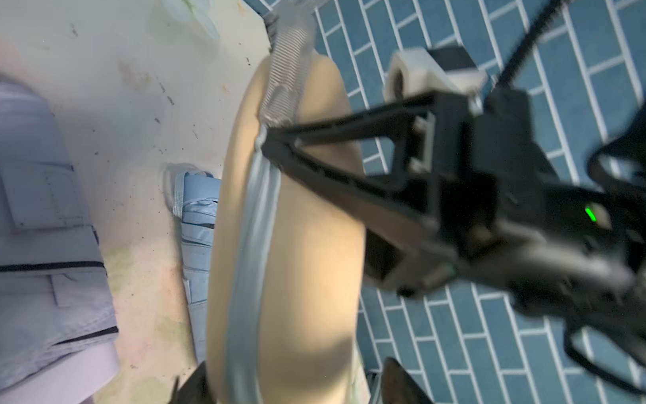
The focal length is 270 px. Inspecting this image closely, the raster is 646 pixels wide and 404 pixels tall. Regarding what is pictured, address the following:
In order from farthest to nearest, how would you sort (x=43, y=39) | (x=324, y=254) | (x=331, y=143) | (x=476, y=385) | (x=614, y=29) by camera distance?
(x=476, y=385), (x=614, y=29), (x=43, y=39), (x=331, y=143), (x=324, y=254)

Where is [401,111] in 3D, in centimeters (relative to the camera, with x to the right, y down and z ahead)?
(2.9, -3.1, 10.4)

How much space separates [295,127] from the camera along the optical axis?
10.4cm

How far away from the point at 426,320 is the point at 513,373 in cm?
14.5

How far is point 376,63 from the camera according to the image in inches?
19.86

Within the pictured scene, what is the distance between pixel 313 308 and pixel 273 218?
0.030 metres

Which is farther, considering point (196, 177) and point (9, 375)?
point (196, 177)

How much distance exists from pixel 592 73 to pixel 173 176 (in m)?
0.545

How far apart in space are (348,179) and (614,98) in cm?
50.0

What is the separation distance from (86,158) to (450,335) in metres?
0.570

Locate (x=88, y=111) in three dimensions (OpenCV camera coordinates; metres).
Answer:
(-0.170, -0.062, 0.180)

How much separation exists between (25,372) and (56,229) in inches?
2.43

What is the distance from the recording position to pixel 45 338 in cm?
10.9

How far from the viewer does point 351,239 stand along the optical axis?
0.095 m

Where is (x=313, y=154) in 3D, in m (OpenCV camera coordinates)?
(-0.004, -0.017, 0.107)

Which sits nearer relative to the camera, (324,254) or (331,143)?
(324,254)

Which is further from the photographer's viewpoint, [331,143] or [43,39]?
[43,39]

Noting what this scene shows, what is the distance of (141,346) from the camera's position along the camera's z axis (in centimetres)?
17.1

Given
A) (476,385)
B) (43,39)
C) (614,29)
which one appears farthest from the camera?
(476,385)

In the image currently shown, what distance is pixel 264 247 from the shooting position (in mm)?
82

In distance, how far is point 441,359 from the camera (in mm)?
508

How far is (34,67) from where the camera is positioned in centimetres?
15.7

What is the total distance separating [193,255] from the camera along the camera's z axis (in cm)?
19.7
